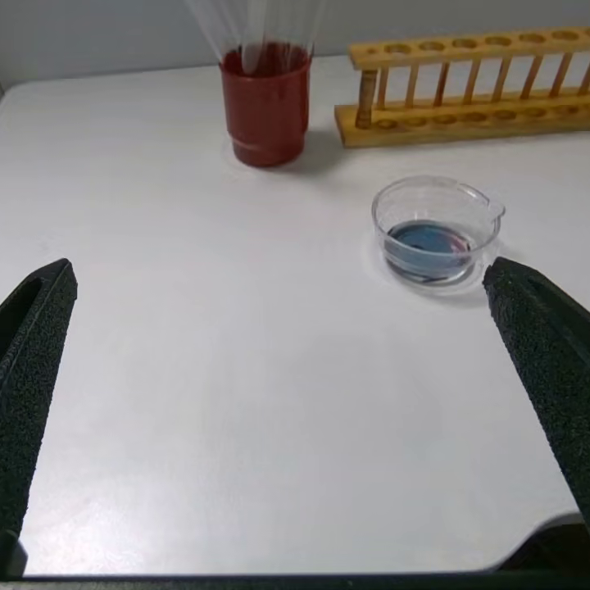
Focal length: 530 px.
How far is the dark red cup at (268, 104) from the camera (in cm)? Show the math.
True size: about 7.4 cm
Endpoints: (226, 109), (308, 100)
Size in the image = sqrt((308 - 226)^2 + (109 - 100)^2) = 82 px
Depth = focal length * true size / size in the image = 530 * 7.4 / 82 = 47.8 cm
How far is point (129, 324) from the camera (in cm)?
37.8
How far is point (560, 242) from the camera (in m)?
0.399
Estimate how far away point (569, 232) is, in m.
0.407
